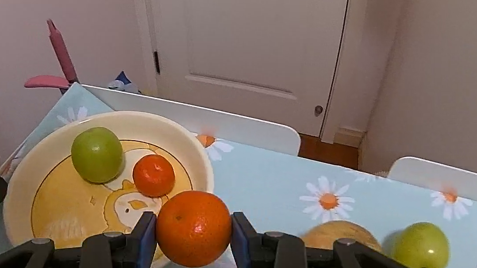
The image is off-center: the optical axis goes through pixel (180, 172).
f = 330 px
Operator: Please provide the camera-relative position of the tangerine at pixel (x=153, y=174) as an (x, y, z) triple in inches, using the convention x right, y down, z forward.
Robot: (-1.3, 1.2, 11.6)
